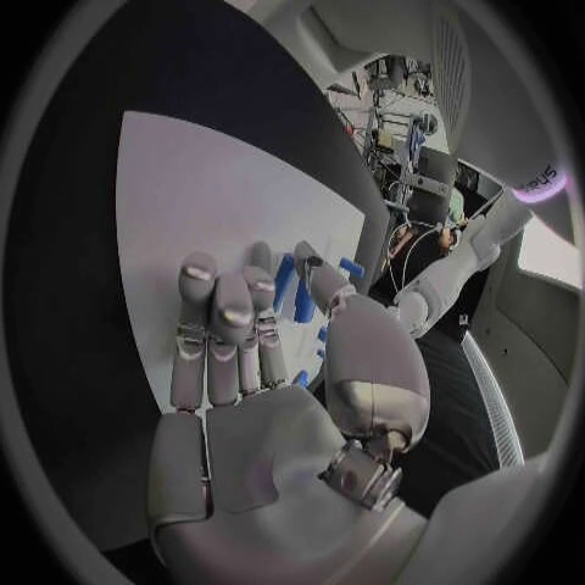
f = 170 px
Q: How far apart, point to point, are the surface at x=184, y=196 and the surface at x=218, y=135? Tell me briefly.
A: Roughly 3.9 cm in a straight line.
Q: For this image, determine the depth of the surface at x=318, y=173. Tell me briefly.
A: Close to 16.9 cm.
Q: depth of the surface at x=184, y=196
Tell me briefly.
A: About 8.1 cm from the camera.
